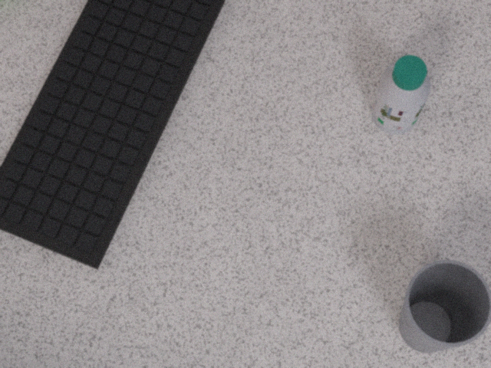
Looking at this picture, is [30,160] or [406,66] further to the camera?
[30,160]

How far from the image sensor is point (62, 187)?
36.14 inches

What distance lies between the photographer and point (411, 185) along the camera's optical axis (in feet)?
3.066

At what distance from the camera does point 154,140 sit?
3.073ft

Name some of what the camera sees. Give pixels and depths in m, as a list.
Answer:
- keyboard [100,122]: 0.939 m
- bottle [400,95]: 0.876 m

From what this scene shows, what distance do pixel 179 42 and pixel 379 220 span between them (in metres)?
0.270

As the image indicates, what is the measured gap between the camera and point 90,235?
90.3 cm

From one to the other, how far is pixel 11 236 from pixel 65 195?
6.7 centimetres

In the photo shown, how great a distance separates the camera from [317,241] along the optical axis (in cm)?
91.7

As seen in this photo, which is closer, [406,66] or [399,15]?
[406,66]

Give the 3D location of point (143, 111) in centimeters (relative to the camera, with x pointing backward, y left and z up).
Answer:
(-94.6, 10.2, 7.2)

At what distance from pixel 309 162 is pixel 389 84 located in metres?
0.118

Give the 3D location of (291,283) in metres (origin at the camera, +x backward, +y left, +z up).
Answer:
(-0.904, -0.044, -0.094)

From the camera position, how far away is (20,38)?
3.240 ft

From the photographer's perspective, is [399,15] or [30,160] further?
[399,15]

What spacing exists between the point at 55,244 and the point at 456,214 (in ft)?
1.271

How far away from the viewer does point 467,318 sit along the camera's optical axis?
0.839 metres

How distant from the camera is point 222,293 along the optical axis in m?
0.902
